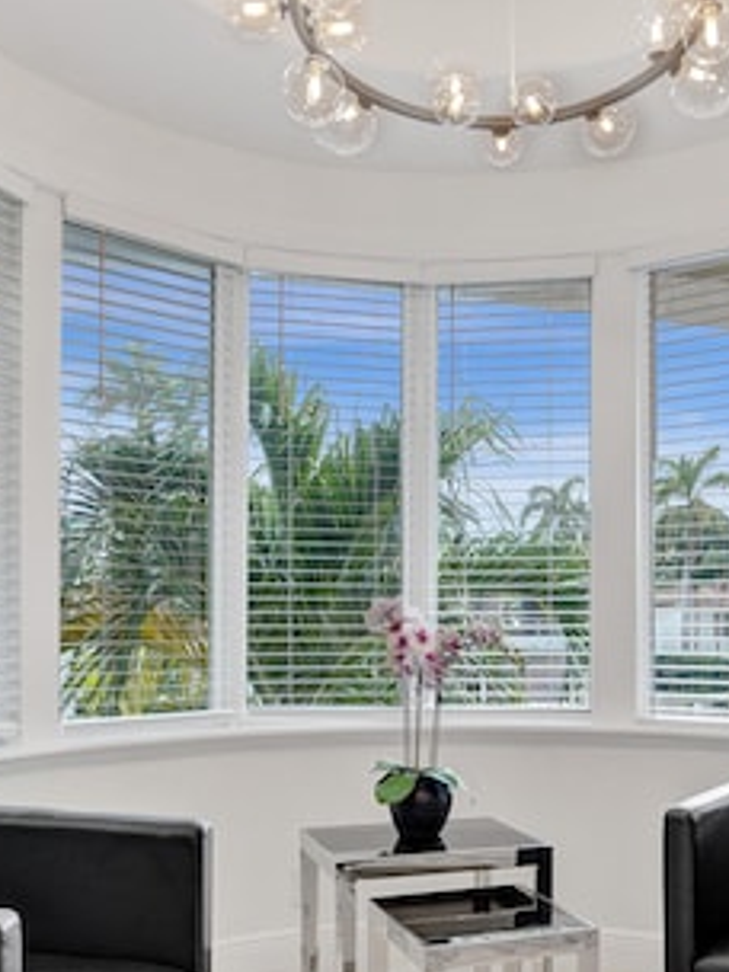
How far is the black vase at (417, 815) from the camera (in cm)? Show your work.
Edge pixels: (421, 776), (421, 853)
Physical span ≈ 19.1 cm
Span in the image = 853 − 776 = 77 px
Focal length ≈ 1060 px
Depth = focal length × physical span / span in the image = 1060 × 19.1 / 77 = 262.9 cm
